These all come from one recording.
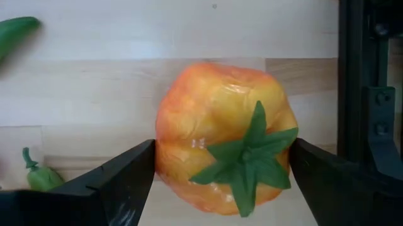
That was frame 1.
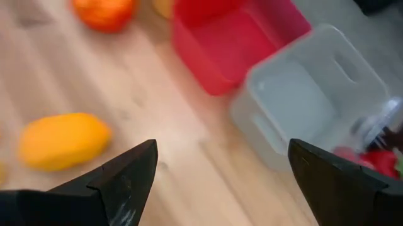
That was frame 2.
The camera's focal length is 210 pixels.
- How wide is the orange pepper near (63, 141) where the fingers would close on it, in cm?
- Around 5.1 cm across.
